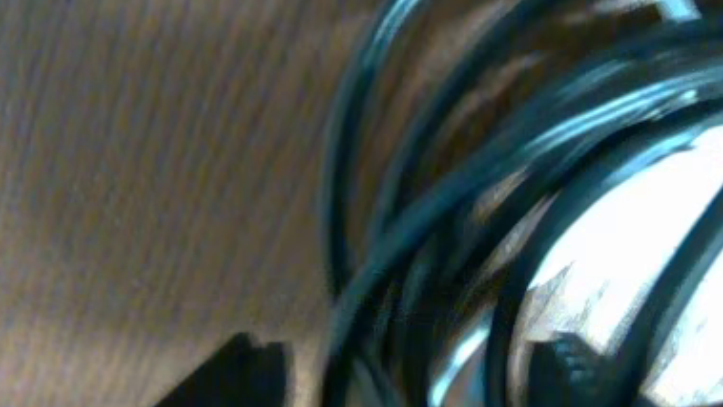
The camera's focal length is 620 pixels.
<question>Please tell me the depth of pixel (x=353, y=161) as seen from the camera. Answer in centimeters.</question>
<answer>11.2</answer>
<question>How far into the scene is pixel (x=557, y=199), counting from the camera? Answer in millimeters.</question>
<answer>85</answer>
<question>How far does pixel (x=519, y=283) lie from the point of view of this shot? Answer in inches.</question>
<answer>3.6</answer>
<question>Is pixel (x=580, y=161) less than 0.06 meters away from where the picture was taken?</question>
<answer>no</answer>
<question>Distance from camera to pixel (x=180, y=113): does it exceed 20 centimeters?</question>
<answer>no</answer>
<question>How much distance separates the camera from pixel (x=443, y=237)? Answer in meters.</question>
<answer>0.089</answer>
